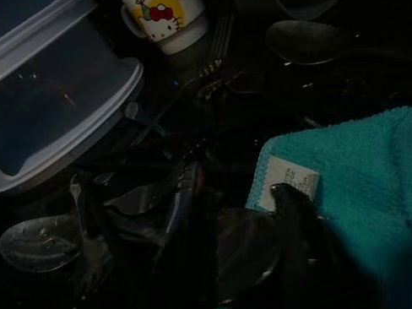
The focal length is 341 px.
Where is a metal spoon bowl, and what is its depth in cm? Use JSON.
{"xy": [307, 40], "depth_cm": 24.1}
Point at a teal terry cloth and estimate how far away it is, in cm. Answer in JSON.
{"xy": [396, 220], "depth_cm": 8.9}
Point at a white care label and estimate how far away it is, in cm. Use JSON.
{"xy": [278, 171], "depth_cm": 14.0}
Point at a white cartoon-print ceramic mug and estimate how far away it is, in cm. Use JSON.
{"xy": [163, 9], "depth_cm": 39.8}
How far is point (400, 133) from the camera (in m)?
0.10
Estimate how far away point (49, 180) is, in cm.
34.3
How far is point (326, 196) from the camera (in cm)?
12.0
